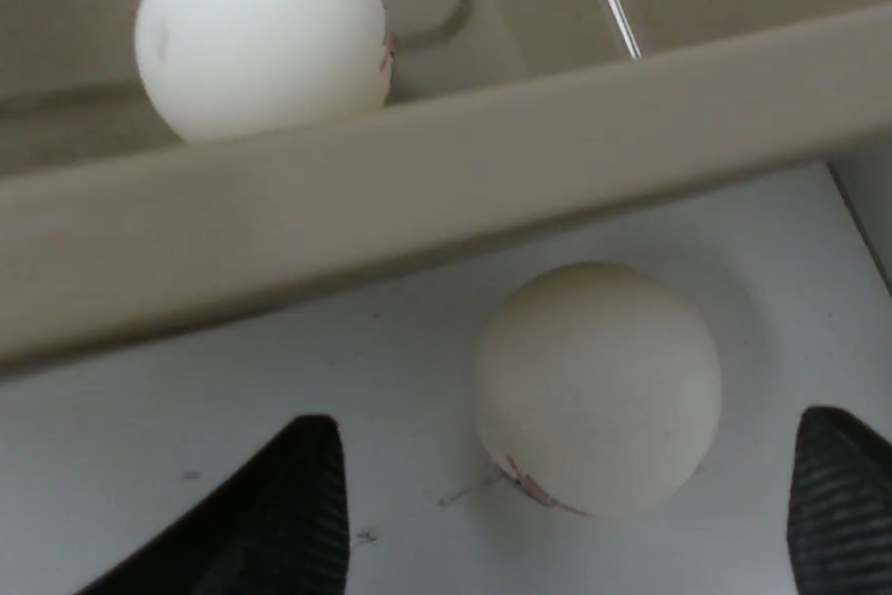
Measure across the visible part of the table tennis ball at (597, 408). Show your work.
Real size ≈ 3.7 cm
Edge pixels: (597, 264), (597, 516)
Size in pixels = 516 − 264 = 252 px
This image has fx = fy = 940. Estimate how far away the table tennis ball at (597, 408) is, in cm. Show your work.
Distance from the camera = focal length × real size / size in pixels = 940 × 3.7 / 252 = 13.8 cm
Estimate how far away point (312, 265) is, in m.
0.073
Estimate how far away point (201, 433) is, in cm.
15.2
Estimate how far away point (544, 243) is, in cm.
18.0
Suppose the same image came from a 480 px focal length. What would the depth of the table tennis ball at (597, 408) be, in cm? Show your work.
Distance from the camera = focal length × real size / size in pixels = 480 × 3.7 / 252 = 7.0 cm
